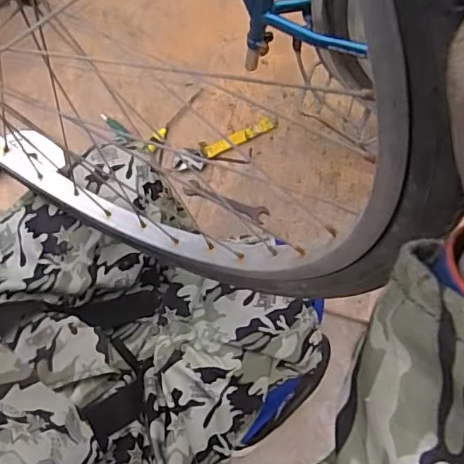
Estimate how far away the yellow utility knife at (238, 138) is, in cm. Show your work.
Edge pixels: (202, 154), (276, 122)
Physical size across the view ~ 16.9 cm
Apparent size = sqrt((276 - 202)**2 + (154 - 122)**2) = 81 px
Focal length ~ 540 px
Distance from the camera = focal length * physical size / apparent size = 540 * 16.9 / 81 = 112.7 cm
